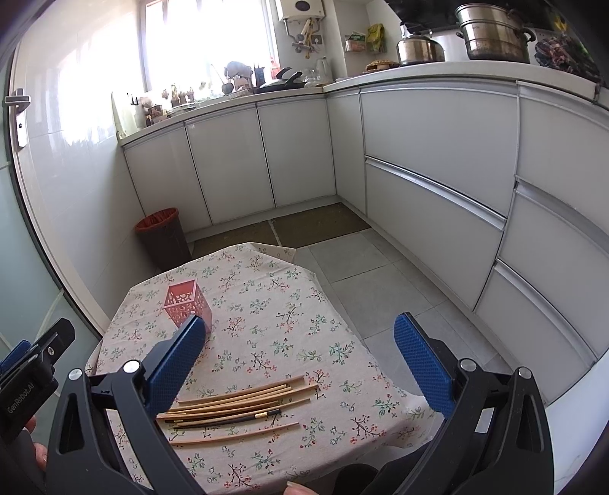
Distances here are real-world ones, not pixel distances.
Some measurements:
From point (147,240), how far is point (285,196)?
Straight line: 33.0 in.
how far away is point (248,136) from the camera in this shot
Close to 45.4 in.
Point (363,296) — depth?
The depth is 33.3 in.
what's the gap in depth from point (377,118) to point (285,196)
Point (285,196) is farther by 24.3 in.
Does point (236,213) fall at a range of less than 100 in from the camera?
Yes.
